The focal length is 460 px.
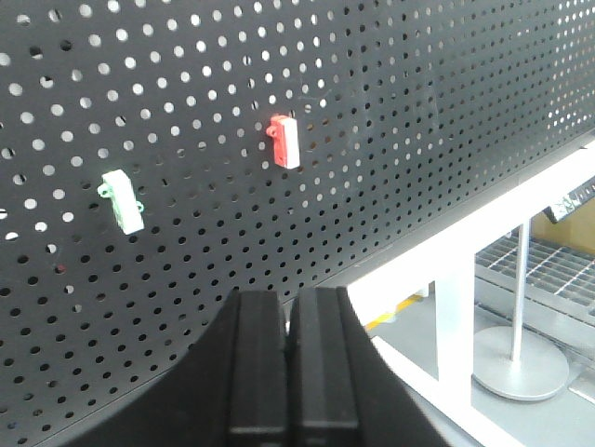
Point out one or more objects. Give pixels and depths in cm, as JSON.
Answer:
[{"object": "red toggle switch", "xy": [285, 140], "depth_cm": 33.9}]

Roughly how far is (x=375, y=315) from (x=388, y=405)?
1.315ft

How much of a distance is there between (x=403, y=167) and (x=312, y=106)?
0.13 m

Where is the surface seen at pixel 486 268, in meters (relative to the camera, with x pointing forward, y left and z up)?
(1.498, -0.648, -0.210)

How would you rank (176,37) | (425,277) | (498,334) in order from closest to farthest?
(176,37) → (425,277) → (498,334)

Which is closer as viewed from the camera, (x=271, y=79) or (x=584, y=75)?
(x=271, y=79)

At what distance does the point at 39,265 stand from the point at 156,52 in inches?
6.01

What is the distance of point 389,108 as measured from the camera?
0.42 m

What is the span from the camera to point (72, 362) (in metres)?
0.32

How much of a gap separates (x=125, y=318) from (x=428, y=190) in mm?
327

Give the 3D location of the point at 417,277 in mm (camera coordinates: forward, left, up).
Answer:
(489, -139, -78)

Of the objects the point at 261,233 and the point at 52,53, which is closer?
the point at 52,53

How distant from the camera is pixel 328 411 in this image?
71mm

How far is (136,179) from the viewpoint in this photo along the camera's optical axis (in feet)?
1.00

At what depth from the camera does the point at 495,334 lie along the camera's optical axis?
4.735 ft

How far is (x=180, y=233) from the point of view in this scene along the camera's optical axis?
335 millimetres

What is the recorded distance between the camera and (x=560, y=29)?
0.54 metres

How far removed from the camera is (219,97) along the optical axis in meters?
0.32
